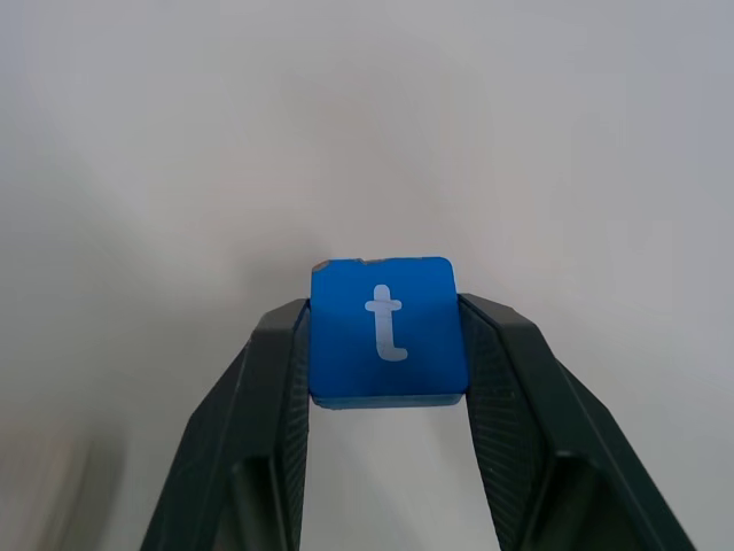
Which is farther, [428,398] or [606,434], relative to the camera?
[428,398]

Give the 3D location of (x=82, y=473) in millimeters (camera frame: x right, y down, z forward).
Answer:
(-67, 48, 108)

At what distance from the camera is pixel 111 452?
110 millimetres

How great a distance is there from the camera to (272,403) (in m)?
0.063

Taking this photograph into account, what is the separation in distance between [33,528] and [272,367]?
81 millimetres

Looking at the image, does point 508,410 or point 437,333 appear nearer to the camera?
point 508,410

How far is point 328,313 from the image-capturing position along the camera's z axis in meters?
0.097

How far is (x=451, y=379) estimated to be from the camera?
8.8cm

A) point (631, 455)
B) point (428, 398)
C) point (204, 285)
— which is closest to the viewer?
point (631, 455)

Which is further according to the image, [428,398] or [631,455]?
[428,398]

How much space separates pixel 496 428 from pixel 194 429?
4.6cm

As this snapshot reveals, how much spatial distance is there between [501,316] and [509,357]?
1.3cm

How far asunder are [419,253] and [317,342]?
0.060 metres

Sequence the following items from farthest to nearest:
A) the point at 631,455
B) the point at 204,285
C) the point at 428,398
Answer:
1. the point at 204,285
2. the point at 428,398
3. the point at 631,455

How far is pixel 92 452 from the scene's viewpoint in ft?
0.360

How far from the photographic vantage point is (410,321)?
0.095 m

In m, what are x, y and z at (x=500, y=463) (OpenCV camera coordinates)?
(0.022, 0.030, 0.071)

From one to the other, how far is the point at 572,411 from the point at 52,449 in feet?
0.384

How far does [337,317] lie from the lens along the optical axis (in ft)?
0.316

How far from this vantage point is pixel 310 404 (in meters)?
0.115

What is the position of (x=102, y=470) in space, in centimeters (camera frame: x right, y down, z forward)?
(-6.2, 4.7, 10.8)

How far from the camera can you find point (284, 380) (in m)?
0.067
